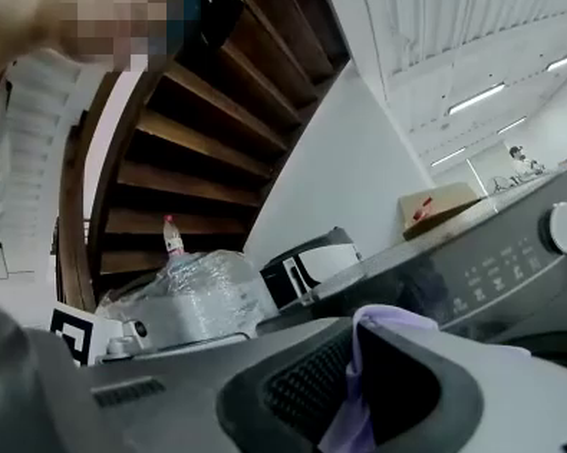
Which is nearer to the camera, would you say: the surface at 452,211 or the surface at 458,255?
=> The surface at 458,255
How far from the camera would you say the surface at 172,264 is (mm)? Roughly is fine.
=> 652 millimeters
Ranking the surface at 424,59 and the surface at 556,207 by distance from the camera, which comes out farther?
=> The surface at 424,59
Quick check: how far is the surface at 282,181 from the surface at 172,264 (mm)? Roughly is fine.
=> 1410 millimeters
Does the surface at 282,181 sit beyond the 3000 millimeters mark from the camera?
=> Nope
